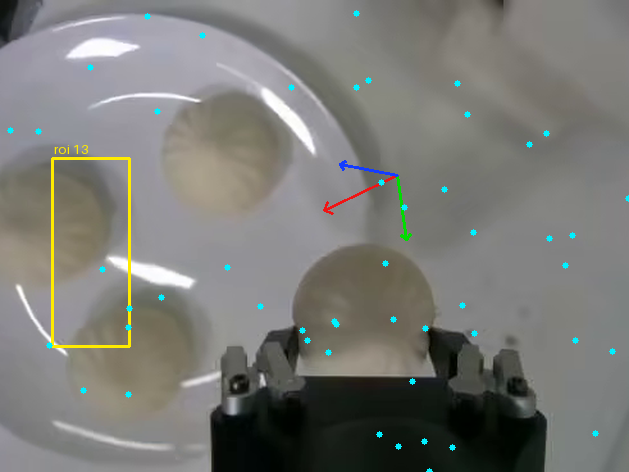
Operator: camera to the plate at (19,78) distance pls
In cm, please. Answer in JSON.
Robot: {"result_cm": 29.0}
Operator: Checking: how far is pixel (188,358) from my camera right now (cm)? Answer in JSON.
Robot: {"result_cm": 33.1}
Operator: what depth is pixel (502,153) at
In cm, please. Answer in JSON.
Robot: {"result_cm": 35.1}
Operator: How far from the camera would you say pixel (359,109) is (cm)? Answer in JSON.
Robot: {"result_cm": 33.7}
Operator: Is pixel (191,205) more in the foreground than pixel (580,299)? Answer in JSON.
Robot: {"result": true}
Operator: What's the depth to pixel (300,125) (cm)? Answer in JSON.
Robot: {"result_cm": 31.3}
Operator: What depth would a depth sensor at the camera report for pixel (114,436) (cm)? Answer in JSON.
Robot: {"result_cm": 33.5}
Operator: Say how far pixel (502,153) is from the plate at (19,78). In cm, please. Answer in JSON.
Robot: {"result_cm": 36.4}
